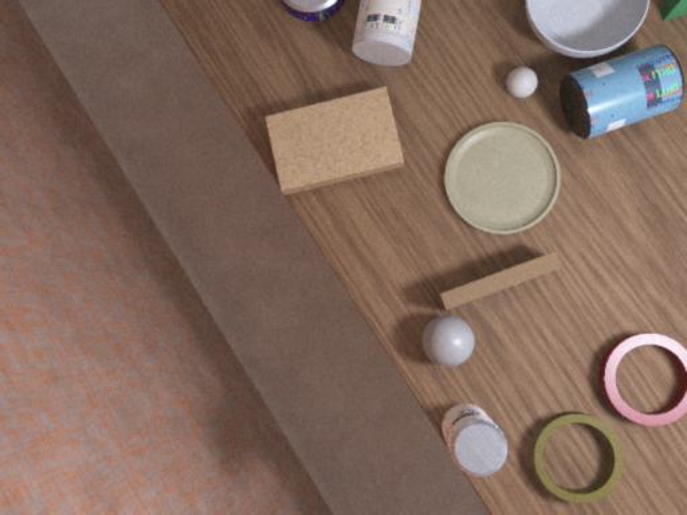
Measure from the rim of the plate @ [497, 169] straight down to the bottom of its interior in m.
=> 0.007
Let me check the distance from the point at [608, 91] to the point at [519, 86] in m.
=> 0.097
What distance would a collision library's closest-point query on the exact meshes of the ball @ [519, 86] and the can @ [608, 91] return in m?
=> 0.025
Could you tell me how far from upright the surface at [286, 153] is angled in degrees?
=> 90
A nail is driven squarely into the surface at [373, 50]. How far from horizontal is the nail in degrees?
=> 0
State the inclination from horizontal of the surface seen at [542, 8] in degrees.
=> 35
